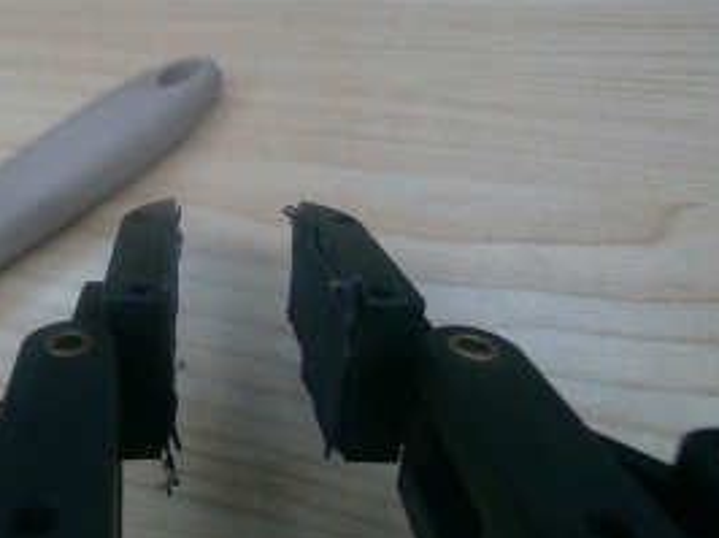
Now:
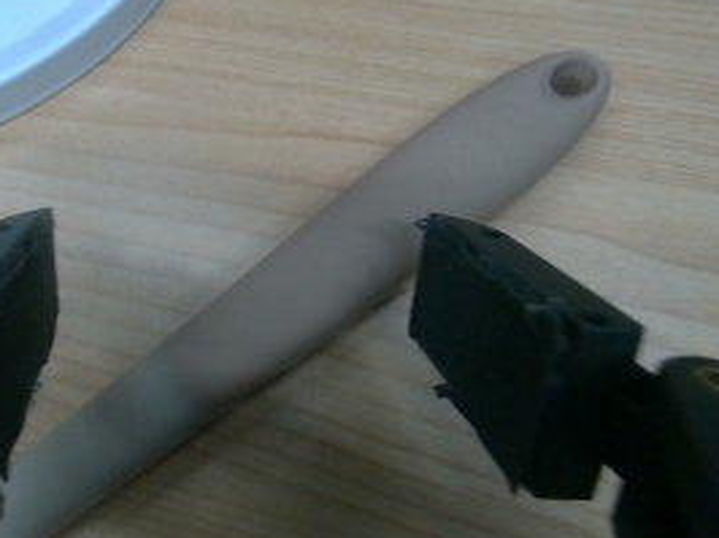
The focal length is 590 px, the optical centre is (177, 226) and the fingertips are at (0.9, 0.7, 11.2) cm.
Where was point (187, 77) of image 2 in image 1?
out of view
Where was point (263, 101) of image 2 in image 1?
out of view
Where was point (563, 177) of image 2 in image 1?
[195, 162]
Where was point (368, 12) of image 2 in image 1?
[70, 45]
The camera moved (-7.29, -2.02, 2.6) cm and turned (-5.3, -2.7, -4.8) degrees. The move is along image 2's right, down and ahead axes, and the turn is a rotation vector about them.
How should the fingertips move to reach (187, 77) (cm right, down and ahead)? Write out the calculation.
Match in image 1: out of view, so can't triangulate
Depth ≈ 15.6 cm
Right of the camera = (x - centre x) × depth / focal length = (187 - 177) × 15.6 / 590 = 0.3 cm
Down from the camera = (y - centre y) × depth / focal length = (77 - 226) × 15.6 / 590 = -3.9 cm
Offset = (right, down, depth) - fingertips = (0.3, -3.9, 15.6) - (0.9, 0.7, 11.2) = (-0.6, -4.6, 4.4) cm
Between the fingers? no
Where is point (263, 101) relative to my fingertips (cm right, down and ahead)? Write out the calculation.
Match in image 1: out of view, so can't triangulate
Depth ≈ 15.0 cm
Right of the camera = (x - centre x) × depth / focal length = (263 - 177) × 15.0 / 590 = 2.2 cm
Down from the camera = (y - centre y) × depth / focal length = (101 - 226) × 15.0 / 590 = -3.2 cm
Offset = (right, down, depth) - fingertips = (2.2, -3.2, 15.0) - (0.9, 0.7, 11.2) = (1.3, -3.9, 3.8) cm
Between the fingers? no
